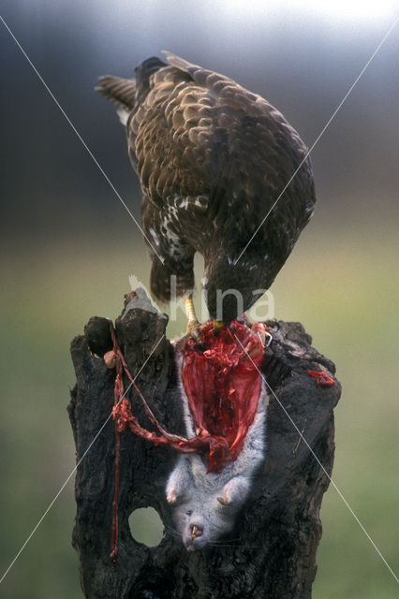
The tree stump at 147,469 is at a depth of 87.3 centimeters.
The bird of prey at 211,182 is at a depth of 105.4 centimeters.
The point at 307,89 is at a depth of 104.8 centimeters.
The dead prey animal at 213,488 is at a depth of 86.3 centimeters.
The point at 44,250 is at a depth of 102.2 centimeters.
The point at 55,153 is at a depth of 102.2 centimeters.
